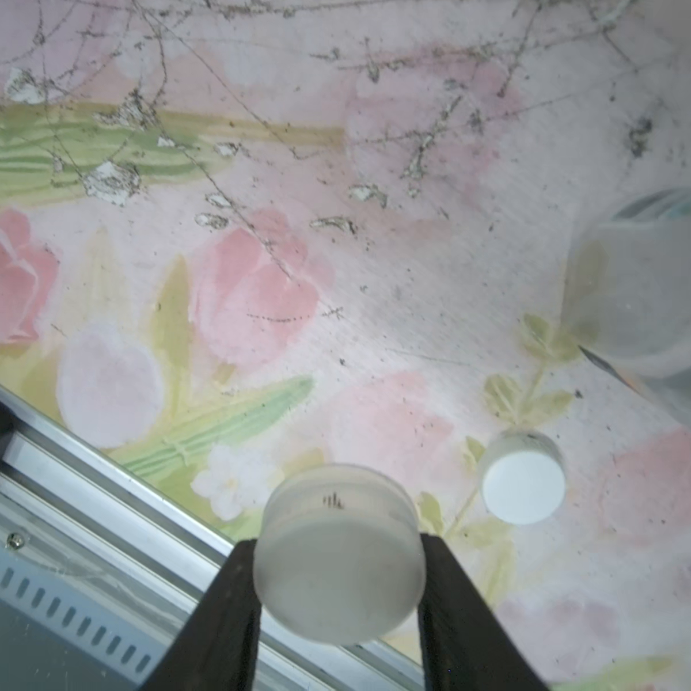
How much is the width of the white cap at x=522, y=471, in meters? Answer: Somewhere near 0.039 meters.
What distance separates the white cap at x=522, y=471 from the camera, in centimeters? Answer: That's 18.6 centimeters.
